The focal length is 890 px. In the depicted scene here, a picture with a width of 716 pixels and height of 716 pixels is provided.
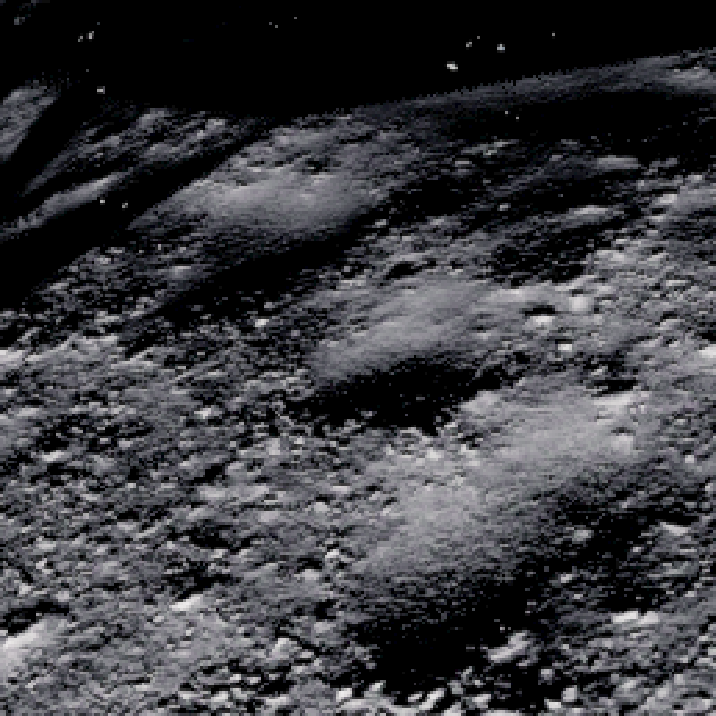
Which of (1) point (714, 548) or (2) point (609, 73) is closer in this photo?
(1) point (714, 548)

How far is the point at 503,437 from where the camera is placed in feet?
9.53

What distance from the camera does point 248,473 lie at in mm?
3190

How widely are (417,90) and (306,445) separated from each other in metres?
2.73

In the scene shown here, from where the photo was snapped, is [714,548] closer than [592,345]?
Yes

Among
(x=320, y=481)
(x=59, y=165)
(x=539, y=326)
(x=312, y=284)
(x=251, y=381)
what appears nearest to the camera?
(x=320, y=481)

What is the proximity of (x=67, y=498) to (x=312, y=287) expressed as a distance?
51.1 inches

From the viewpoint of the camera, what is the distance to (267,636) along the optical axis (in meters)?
2.62

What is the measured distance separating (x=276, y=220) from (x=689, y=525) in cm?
265

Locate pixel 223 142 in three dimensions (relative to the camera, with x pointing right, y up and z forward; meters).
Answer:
(-0.70, 1.14, 5.44)

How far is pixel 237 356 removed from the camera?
3.73 metres

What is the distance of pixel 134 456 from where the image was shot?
3.47 metres

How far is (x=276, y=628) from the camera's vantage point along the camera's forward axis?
8.63 feet

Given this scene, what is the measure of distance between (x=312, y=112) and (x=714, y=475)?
137 inches

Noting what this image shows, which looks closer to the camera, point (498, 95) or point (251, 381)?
point (251, 381)

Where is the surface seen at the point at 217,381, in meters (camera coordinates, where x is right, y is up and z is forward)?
(-0.53, -0.12, 3.65)

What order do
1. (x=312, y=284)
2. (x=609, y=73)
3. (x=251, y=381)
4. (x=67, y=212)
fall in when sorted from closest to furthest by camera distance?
(x=251, y=381)
(x=312, y=284)
(x=609, y=73)
(x=67, y=212)

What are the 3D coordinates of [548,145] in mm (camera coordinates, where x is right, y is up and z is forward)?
(903, 945, 4252)

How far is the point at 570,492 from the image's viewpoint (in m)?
2.63

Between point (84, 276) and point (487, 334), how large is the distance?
7.21 ft

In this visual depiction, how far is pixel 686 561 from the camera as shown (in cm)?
231

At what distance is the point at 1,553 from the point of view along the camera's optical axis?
3.30 m

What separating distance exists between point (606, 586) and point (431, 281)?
168 cm
